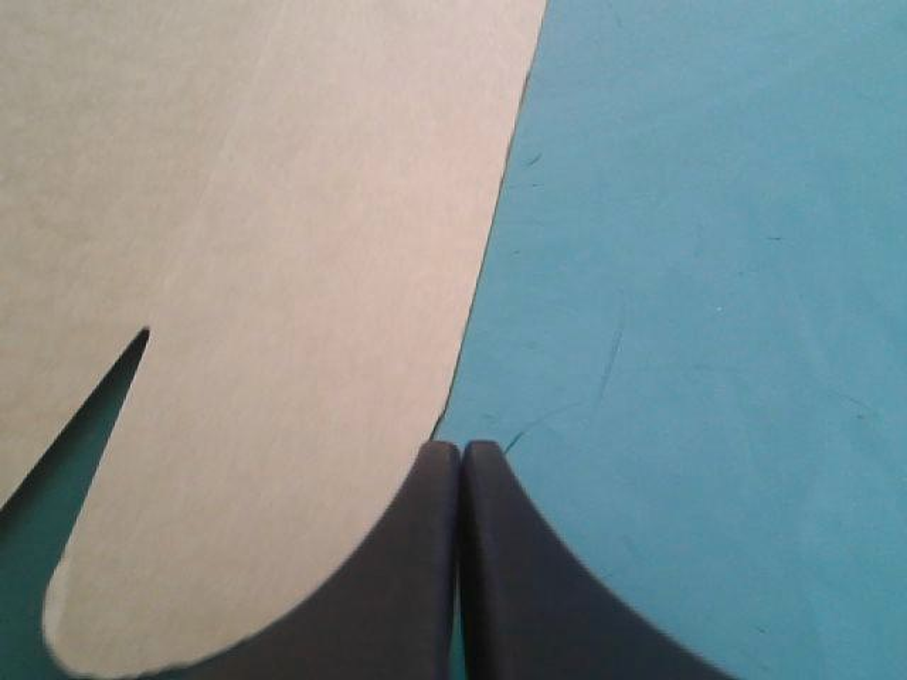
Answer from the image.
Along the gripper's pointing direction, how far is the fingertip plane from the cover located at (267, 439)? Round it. 8 cm
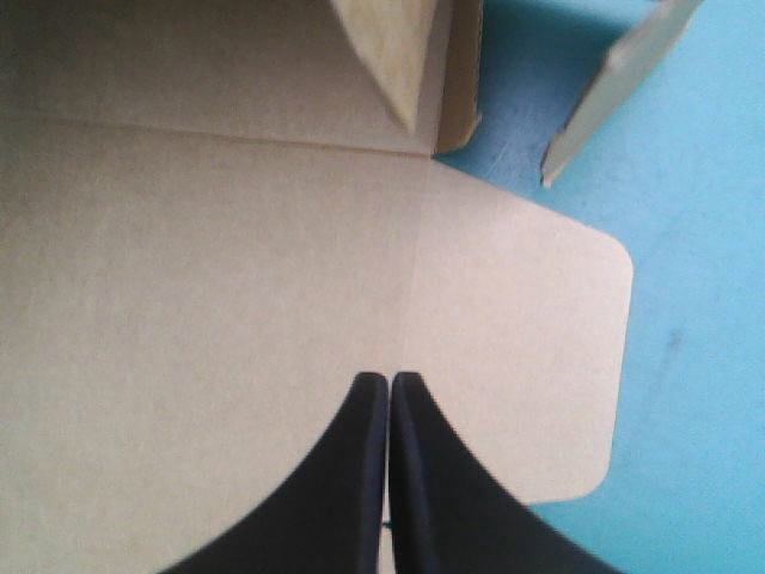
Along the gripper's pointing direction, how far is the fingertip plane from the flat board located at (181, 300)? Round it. 18 cm
